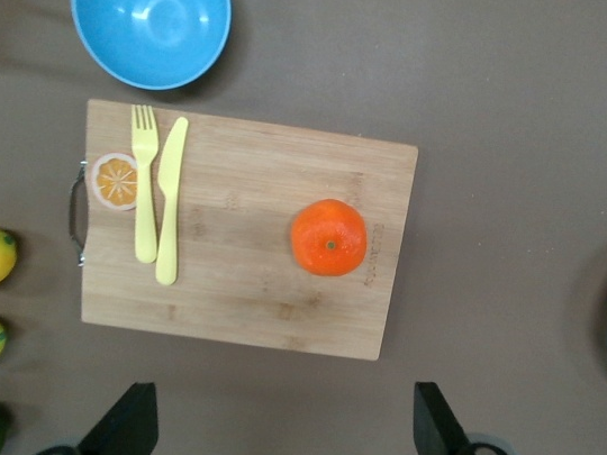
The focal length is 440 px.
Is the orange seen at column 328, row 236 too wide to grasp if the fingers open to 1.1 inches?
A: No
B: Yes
B
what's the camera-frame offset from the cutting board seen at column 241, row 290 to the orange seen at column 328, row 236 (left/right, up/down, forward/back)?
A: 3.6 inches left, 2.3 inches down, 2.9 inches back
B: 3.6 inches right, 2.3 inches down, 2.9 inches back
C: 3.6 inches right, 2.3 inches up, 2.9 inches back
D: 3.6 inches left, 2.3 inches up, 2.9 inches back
C
